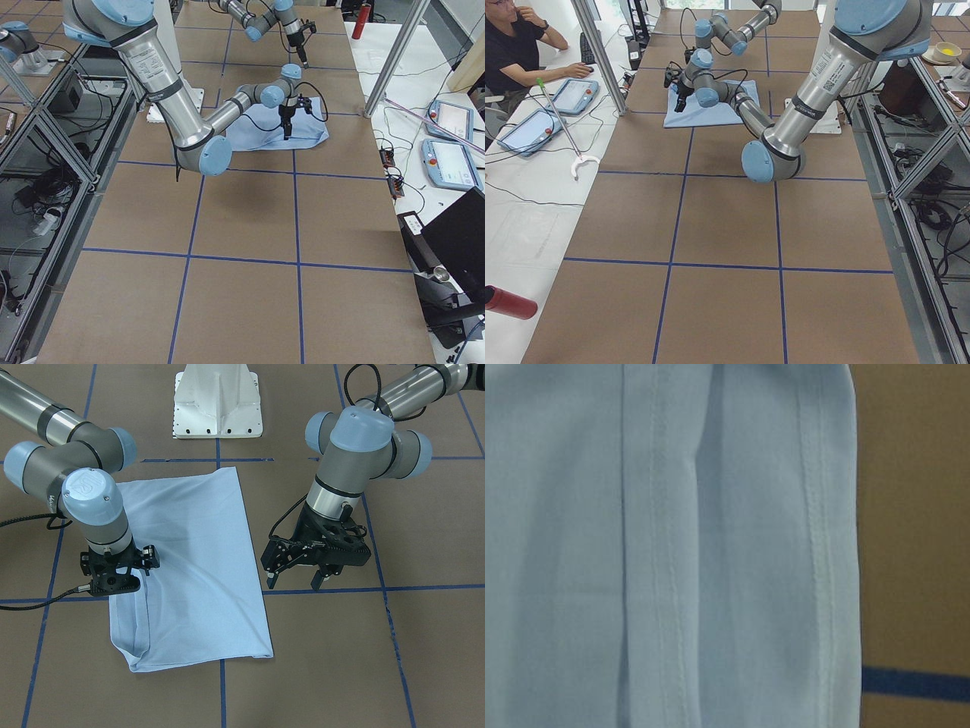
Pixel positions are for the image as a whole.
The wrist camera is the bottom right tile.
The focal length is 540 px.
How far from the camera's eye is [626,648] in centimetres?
19.3

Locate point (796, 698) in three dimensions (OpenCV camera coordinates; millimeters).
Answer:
(24, 54, 202)

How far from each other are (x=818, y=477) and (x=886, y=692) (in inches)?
3.26

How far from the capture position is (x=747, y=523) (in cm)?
19.8

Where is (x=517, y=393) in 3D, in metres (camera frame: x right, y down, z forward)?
(-0.073, -0.053, 0.181)

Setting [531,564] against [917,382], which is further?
[917,382]

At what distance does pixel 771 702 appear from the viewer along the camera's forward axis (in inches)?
7.85

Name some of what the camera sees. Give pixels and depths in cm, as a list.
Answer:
- narrow hemmed strip [747, 518]: 19.8 cm

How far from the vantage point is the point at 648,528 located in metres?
0.191

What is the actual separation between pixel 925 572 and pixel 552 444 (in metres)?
0.144

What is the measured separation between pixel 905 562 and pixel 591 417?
12.7cm

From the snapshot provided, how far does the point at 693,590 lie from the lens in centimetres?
19.5

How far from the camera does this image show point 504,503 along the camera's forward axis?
18.2cm

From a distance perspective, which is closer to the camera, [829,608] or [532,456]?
[532,456]

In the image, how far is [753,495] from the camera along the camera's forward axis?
0.650 feet

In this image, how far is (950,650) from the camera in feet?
0.704

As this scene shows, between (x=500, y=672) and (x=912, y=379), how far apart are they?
0.598 ft
